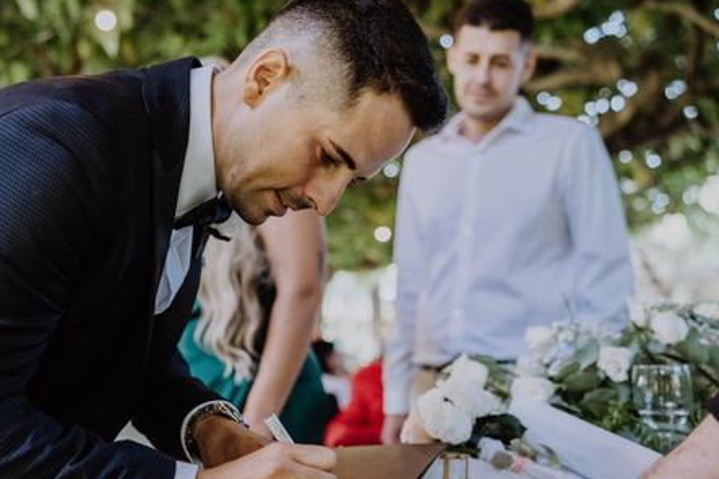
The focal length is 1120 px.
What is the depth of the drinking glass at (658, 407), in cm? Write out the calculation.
Endpoints: (662, 363), (662, 452)
Real size ≈ 17.1 cm
Size in the image = 452 − 363 = 89 px
Depth = focal length × real size ÷ size in the image = 1120 × 17.1 ÷ 89 = 215.2 cm
